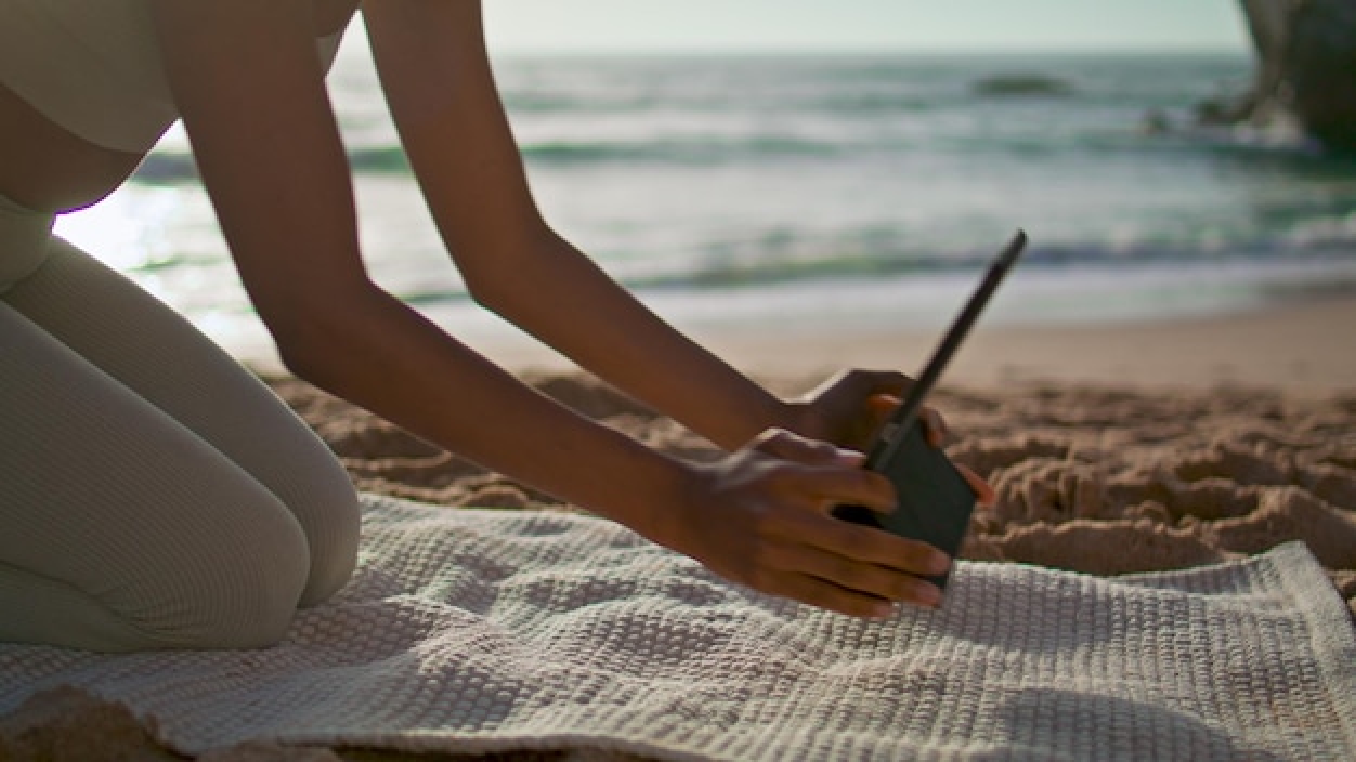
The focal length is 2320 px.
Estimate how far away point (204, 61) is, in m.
1.232
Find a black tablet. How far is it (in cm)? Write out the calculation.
Location: (917, 460)
Edge pixels: (930, 581), (1017, 234)
Size in the image = sqrt((1017 - 930)^2 + (581 - 234)^2) = 358 px
Physical size: about 20.5 cm
Depth = focal length * physical size / size in the image = 2320 * 20.5 / 358 = 132.8 cm
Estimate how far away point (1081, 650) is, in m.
1.541
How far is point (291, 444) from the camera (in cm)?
158.4
